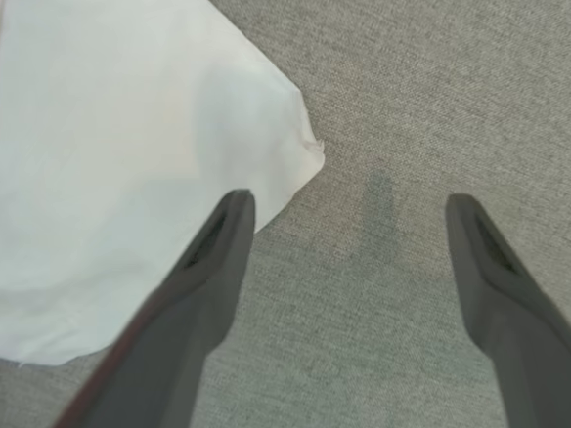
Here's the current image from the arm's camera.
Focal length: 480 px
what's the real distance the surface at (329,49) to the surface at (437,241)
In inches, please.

The 3D distance between the surface at (329,49) and the surface at (437,241) comes to 3.0 in.

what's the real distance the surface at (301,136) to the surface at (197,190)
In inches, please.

The 3D distance between the surface at (301,136) and the surface at (197,190) comes to 1.5 in.

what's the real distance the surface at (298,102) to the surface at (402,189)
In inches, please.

The 3D distance between the surface at (298,102) and the surface at (402,189) comes to 1.8 in.

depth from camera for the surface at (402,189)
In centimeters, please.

The distance between the lens and the surface at (402,189) is 16.3 cm.

